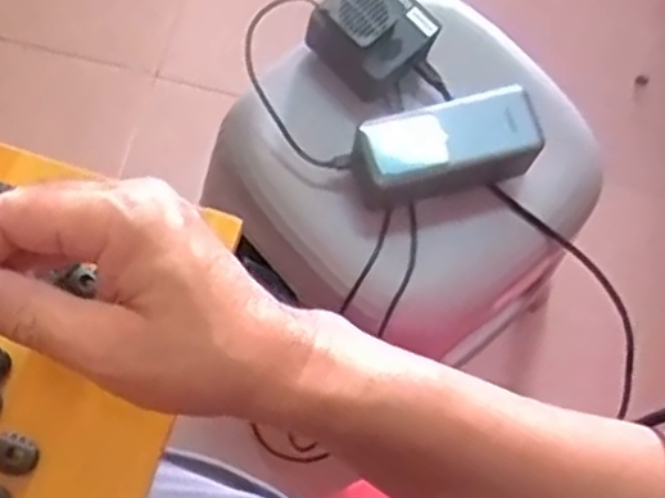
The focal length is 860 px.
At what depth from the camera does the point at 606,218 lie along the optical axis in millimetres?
1191

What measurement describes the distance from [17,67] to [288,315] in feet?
2.810

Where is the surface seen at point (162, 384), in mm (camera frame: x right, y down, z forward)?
(-59, 47, 293)

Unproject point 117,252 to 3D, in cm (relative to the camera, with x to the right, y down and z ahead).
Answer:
(-7.4, 0.1, 29.1)

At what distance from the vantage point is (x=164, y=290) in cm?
29.1

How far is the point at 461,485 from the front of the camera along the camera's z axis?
13.07 inches

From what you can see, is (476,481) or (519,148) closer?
(476,481)

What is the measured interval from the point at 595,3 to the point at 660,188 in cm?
28.1

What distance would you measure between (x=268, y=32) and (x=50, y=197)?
38.7 centimetres

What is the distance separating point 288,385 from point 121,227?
81 mm

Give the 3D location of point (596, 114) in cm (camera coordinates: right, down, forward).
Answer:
(33.7, -17.2, 112.7)

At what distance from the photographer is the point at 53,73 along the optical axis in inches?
41.23

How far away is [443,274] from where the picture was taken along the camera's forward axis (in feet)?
2.239

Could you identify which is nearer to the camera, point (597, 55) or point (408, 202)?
point (408, 202)

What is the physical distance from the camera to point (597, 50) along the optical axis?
103.5 cm

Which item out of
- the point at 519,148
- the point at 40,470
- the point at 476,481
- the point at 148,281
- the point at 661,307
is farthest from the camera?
the point at 661,307

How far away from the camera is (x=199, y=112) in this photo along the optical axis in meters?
1.005

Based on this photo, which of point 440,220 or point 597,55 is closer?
point 440,220

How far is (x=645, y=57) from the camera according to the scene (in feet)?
3.320

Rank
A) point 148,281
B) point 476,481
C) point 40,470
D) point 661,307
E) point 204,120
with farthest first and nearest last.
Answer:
point 661,307
point 204,120
point 40,470
point 476,481
point 148,281

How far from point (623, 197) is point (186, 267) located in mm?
975

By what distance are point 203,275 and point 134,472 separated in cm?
13.5

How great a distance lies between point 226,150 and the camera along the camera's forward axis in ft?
2.214
